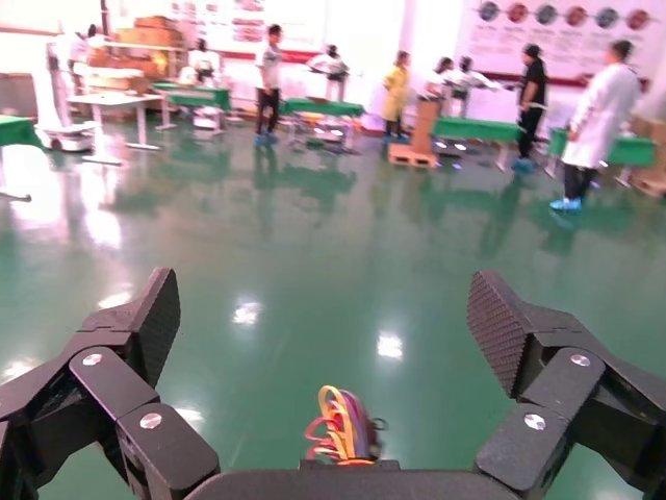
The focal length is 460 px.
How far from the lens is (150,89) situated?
6.446 meters

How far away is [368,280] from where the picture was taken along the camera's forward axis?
9.290 ft

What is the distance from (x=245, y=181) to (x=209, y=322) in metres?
2.469

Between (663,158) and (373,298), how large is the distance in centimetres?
541.3

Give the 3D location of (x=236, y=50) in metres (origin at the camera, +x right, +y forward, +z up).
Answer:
(-1.577, 7.302, 3.251)

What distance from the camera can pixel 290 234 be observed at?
3.349 m

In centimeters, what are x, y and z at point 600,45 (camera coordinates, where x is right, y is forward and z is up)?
(387.5, 694.2, 297.5)

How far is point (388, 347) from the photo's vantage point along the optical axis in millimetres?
2212

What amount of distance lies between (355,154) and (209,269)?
383.3 centimetres

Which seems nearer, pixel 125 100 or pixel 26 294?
pixel 26 294

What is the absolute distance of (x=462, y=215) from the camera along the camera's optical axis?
13.956ft

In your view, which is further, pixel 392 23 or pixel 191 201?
pixel 392 23

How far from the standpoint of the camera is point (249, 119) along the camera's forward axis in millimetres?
7161

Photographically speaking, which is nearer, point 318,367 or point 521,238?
point 318,367

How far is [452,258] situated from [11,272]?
2.781 metres

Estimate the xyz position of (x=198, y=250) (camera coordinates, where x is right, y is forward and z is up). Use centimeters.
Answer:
(-88.7, 291.8, -0.3)

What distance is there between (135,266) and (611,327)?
9.145ft

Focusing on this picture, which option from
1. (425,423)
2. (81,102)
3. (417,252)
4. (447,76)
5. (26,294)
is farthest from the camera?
(447,76)

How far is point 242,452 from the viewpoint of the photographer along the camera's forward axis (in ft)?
5.073

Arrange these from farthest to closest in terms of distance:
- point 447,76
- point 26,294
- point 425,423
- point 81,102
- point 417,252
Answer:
1. point 447,76
2. point 81,102
3. point 417,252
4. point 26,294
5. point 425,423

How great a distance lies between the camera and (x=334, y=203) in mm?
4152

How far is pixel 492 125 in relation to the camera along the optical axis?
20.042 feet

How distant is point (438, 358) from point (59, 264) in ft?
7.143
